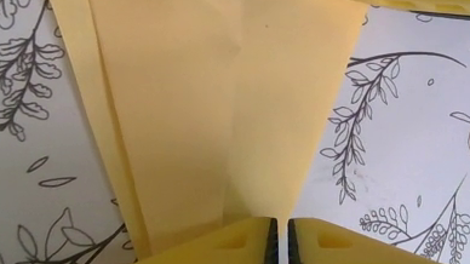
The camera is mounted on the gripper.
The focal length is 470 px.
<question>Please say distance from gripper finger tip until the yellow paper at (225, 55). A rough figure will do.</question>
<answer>0.04 m</answer>
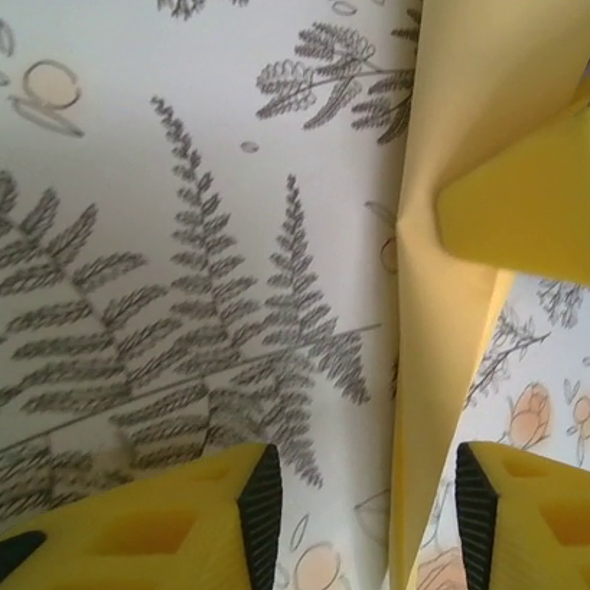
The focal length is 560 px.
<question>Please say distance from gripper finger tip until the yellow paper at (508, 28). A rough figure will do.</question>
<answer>0.09 m</answer>
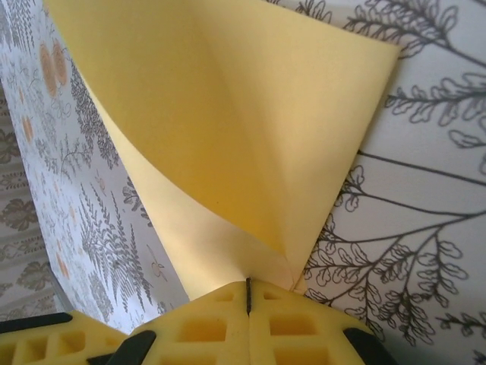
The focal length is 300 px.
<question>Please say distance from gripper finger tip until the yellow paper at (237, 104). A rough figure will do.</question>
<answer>0.06 m</answer>
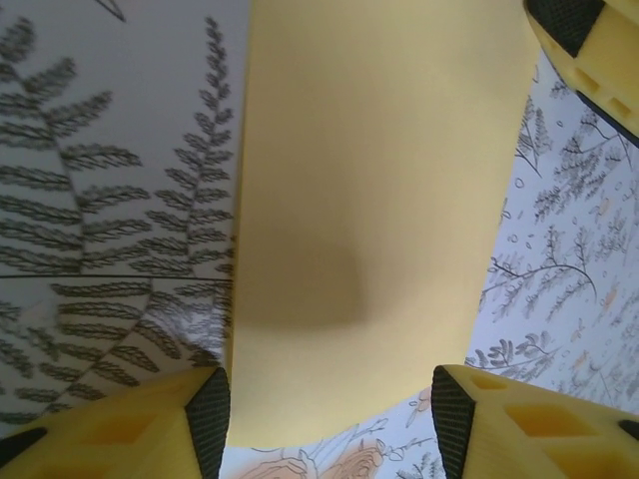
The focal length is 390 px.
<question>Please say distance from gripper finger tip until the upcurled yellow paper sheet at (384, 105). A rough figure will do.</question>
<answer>0.07 m</answer>
